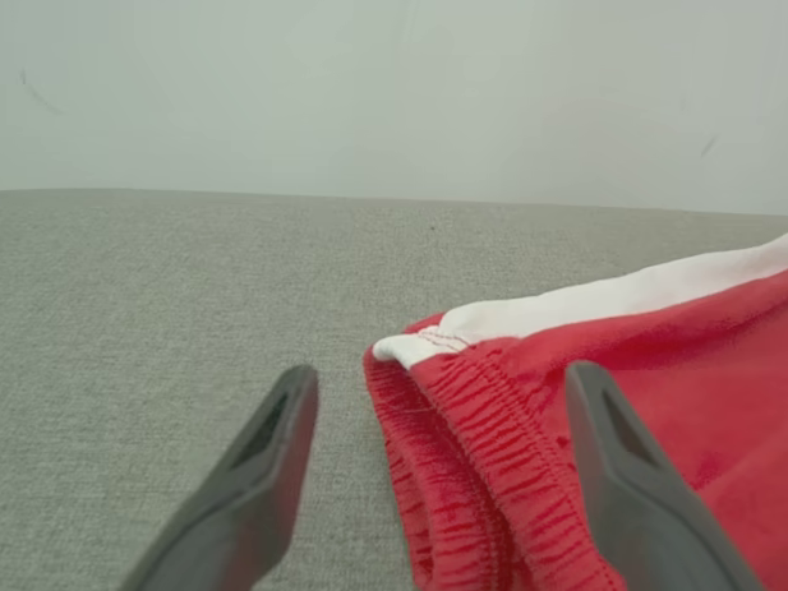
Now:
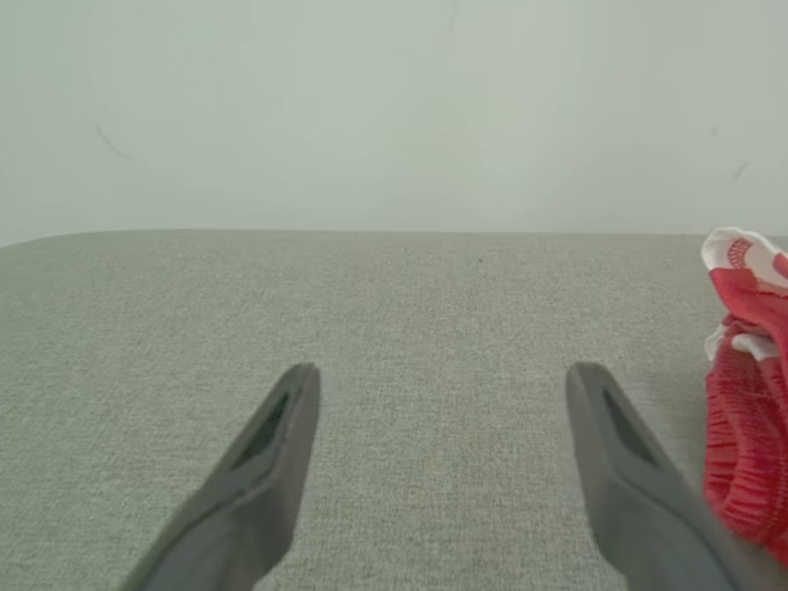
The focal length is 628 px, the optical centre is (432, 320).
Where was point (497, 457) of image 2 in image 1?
hidden
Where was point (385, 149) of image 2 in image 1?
[337, 110]
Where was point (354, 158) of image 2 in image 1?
[304, 119]
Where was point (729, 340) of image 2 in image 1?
moved
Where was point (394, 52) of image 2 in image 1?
[348, 5]
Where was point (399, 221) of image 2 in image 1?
[352, 188]
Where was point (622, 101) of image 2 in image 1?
[589, 67]
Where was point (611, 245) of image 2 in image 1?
[572, 216]
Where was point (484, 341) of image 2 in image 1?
[430, 313]
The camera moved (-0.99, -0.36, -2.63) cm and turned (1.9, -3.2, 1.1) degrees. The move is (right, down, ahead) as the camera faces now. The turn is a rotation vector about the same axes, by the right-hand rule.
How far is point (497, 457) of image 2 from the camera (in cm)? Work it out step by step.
Same point in image 1: hidden, so can't triangulate
Depth ≈ 22.1 cm
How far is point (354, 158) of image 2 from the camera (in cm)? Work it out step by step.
Same point in image 1: (304, 119)
Lens distortion: small
Corrected for the turn = (304, 119) rotated by (-1.9, 3.2, -1.1) degrees = (338, 146)
Shift in x = 338 − 354 = -16 px
Pixels from centre = 338 − 432 = -94 px
Depth = (focal length × move right − pixels from centre × move ahead) ÷ shift = (628 × (-0.99) − (-94) × (-2.63)) ÷ (-16) = (-621.72 − 247.22) ÷ (-16) = -868.94 ÷ (-16) = 54.3 cm
